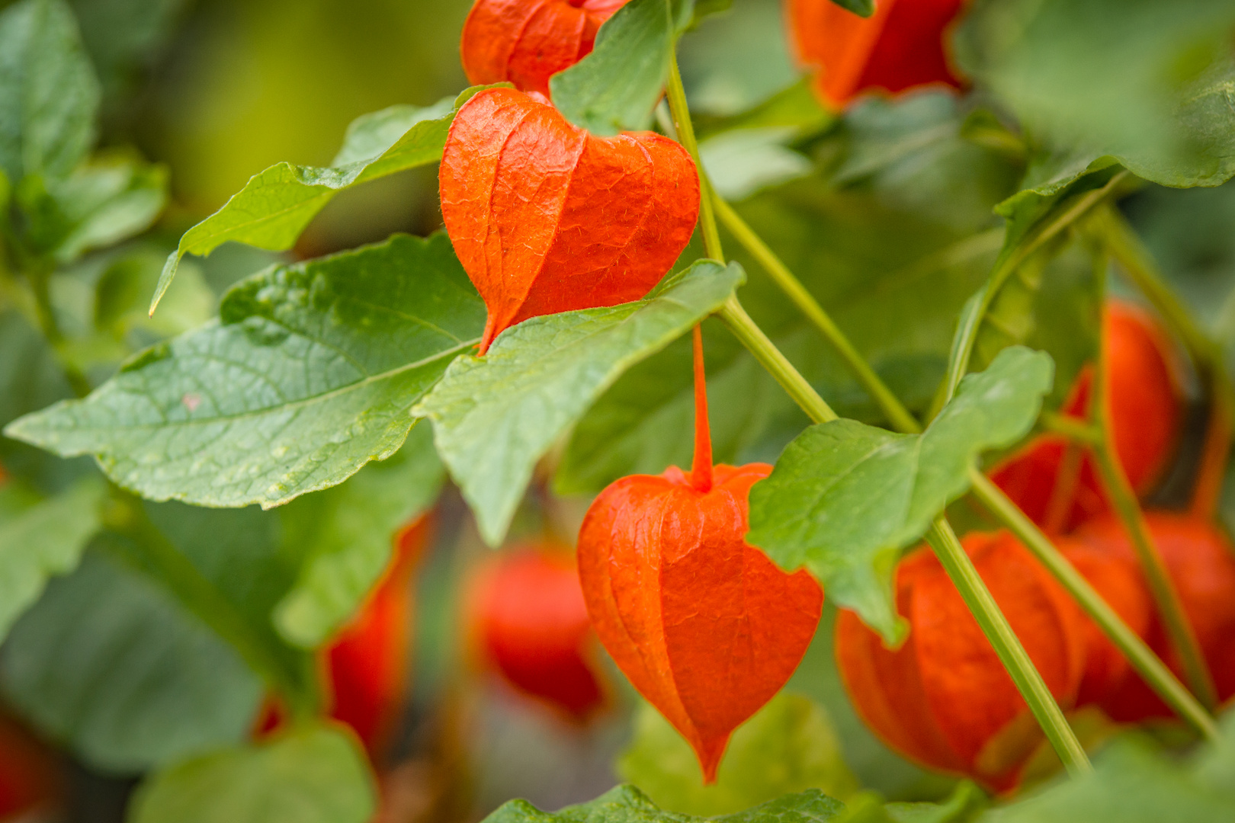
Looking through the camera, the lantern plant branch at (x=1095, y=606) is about 0.29 metres away.
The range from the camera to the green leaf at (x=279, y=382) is 0.27 metres.
